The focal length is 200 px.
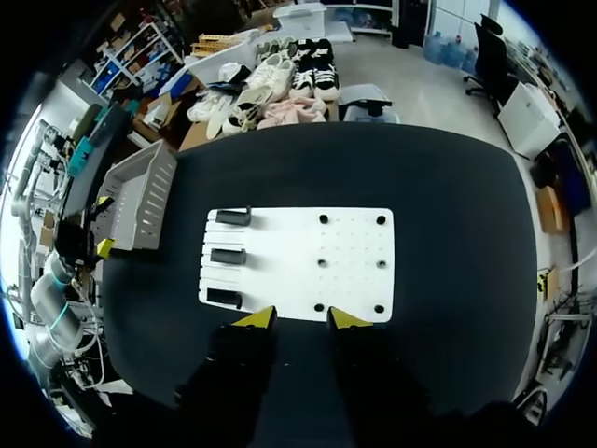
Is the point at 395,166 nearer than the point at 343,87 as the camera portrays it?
Yes

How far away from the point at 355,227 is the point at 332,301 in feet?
0.351

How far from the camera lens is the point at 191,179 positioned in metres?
0.360

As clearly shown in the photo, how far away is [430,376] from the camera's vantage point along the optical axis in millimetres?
197

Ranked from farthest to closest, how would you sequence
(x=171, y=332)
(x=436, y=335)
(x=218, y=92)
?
(x=218, y=92) → (x=171, y=332) → (x=436, y=335)

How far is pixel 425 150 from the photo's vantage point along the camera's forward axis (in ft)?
0.917

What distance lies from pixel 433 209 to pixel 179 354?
522 mm

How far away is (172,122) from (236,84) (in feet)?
3.241

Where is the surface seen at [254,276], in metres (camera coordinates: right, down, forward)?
(-0.071, 0.062, 0.277)

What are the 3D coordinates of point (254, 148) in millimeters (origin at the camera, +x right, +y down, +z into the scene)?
(-93, -163, 343)

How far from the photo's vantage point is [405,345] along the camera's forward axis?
22.1 cm

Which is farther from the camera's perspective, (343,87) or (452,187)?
(343,87)

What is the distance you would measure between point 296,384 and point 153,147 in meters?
0.550

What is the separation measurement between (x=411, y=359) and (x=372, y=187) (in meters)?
0.271

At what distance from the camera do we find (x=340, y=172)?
298 mm

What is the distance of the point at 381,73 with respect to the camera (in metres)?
1.313

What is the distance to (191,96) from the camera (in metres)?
1.286

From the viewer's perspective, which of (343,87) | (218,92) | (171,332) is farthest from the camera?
(343,87)

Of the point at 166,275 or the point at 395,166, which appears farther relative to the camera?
the point at 166,275

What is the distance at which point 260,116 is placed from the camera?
0.650m

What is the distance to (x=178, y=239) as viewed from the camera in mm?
331

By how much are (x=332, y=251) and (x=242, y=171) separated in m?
0.215

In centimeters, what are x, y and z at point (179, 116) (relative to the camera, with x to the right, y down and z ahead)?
(-106.5, -102.3, 122.8)
